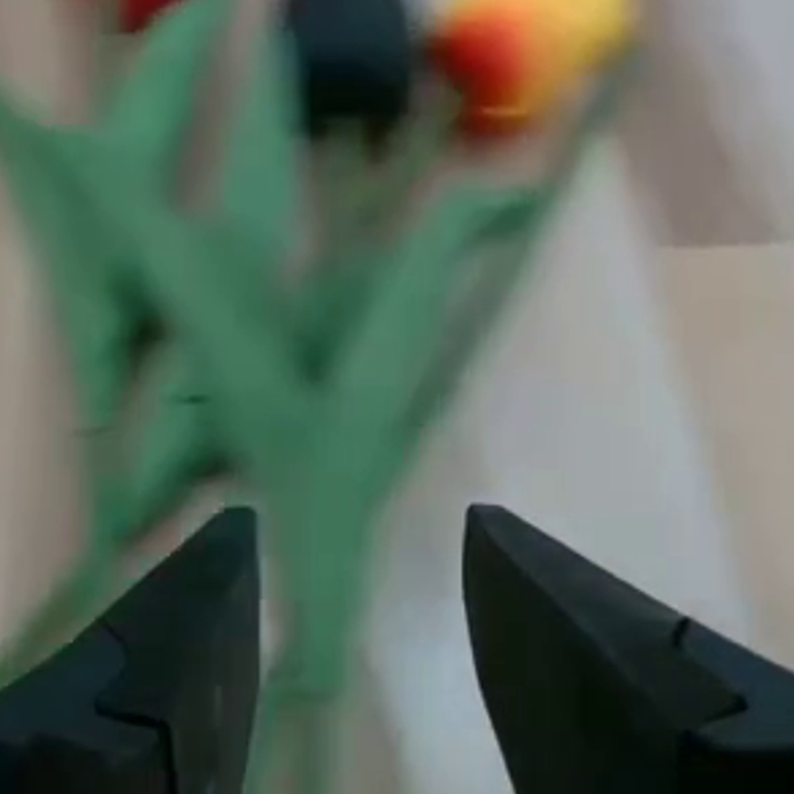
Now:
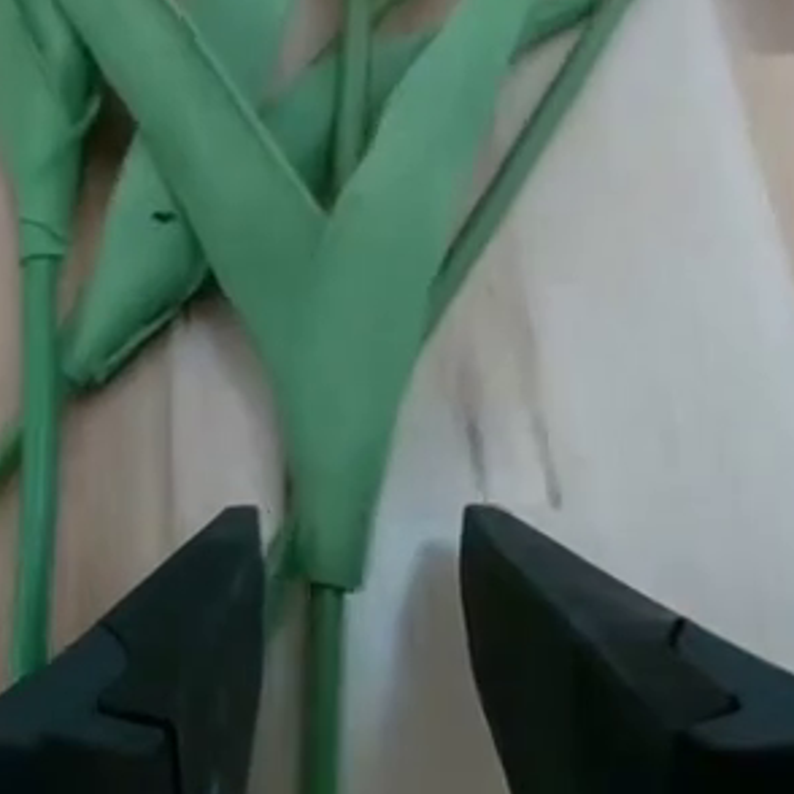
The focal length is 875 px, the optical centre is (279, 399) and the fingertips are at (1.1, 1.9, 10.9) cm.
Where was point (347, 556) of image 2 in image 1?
[332, 667]
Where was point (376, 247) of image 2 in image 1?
[358, 410]
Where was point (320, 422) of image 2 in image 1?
[313, 558]
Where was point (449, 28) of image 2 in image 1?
[413, 236]
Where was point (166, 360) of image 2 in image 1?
[188, 518]
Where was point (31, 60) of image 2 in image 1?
[88, 279]
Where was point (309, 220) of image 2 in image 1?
[303, 391]
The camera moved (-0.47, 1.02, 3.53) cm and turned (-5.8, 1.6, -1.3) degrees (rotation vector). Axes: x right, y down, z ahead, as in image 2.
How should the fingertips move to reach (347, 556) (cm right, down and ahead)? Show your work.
Match in image 1: (332, 667)
Lens distortion: small
Without the rotation = (332, 667) rotated by (5.8, -1.6, 1.3) degrees = (302, 573)
Shift in x = 302 − 347 = -45 px
Pixels from centre = 302 − 279 = 23 px
Depth = (focal length × move right − pixels from centre × move ahead) ÷ shift = (875 × (-0.47) − 23 × 3.53) ÷ (-45) = (-411.25 − 81.19) ÷ (-45) = -492.44 ÷ (-45) = 10.9 cm
Right of the camera = (x − centre x) × depth ÷ focal length = (347 − 279) × 10.9 ÷ 875 = 0.8 cm
Down from the camera = (y − centre y) × depth ÷ focal length = (556 − 399) × 10.9 ÷ 875 = 2.0 cm
Offset = (right, down, depth) − fingertips = (0.8, 2.0, 10.9) − (1.1, 1.9, 10.9) = (-0.3, 0.1, 0.0) cm
Is that point where the fingertips would close? yes
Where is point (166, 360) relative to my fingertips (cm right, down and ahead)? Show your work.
Match in image 1: (188, 518)
Lens distortion: small
Without the rotation = (188, 518) rotated by (5.8, -1.6, 1.3) degrees = (162, 427)
Shift in y = 427 − 360 = 67 px
Pixels from centre = 427 − 399 = 28 px
Depth = (focal length × move down − pixels from centre × move ahead) ÷ shift = (875 × 1.02 − 28 × 3.53) ÷ 67 = (892.5 − 98.84) ÷ 67 = 793.66 ÷ 67 = 11.8 cm
Right of the camera = (x − centre x) × depth ÷ focal length = (166 − 279) × 11.8 ÷ 875 = -1.5 cm
Down from the camera = (y − centre y) × depth ÷ focal length = (360 − 399) × 11.8 ÷ 875 = -0.5 cm
Offset = (right, down, depth) − fingertips = (-1.5, -0.5, 11.8) − (1.1, 1.9, 10.9) = (-2.6, -2.4, 0.9) cm
Is that point where the fingertips would close? no
